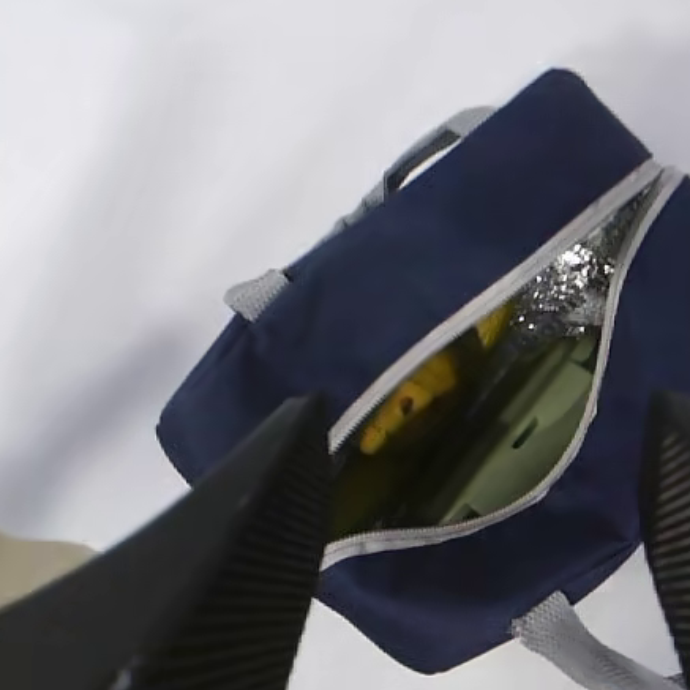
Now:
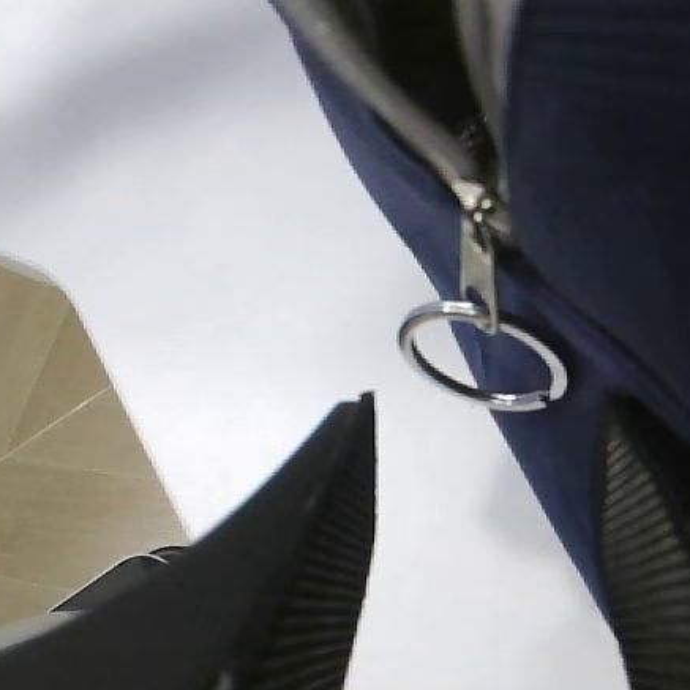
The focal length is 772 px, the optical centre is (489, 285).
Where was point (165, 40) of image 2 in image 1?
[78, 314]
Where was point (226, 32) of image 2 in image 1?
[116, 298]
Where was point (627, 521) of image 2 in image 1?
on the gripper
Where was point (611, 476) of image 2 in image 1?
on the gripper
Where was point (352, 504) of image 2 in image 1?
on the gripper
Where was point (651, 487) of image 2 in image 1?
on the gripper
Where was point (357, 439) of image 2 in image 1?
on the gripper
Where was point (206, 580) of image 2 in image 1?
on the gripper
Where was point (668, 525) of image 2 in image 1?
on the gripper
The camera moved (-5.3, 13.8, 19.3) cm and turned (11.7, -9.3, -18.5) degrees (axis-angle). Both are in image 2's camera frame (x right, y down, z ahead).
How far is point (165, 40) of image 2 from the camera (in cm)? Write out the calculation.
In image 1: (78, 314)
Lens distortion: small
Corrected for the turn = (78, 314) rotated by (-11.7, 9.3, 18.5) degrees = (209, 358)
Shift in y = 358 − 40 = 318 px
Pixels from centre = 358 − 285 = 73 px
Depth = (focal length × move down − pixels from centre × move ahead) / shift = (772 × 13.8 − 73 × 19.3) / 318 = (10653.6 − 1408.9) / 318 = 9244.7 / 318 = 29.1 cm
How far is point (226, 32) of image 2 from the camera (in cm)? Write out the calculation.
In image 1: (116, 298)
Lens distortion: small
Corrected for the turn = (116, 298) rotated by (-11.7, 9.3, 18.5) degrees = (246, 355)
Shift in y = 355 − 32 = 323 px
Pixels from centre = 355 − 285 = 70 px
Depth = (focal length × move down − pixels from centre × move ahead) / shift = (772 × 13.8 − 70 × 19.3) / 323 = (10653.6 − 1351) / 323 = 9302.6 / 323 = 28.8 cm
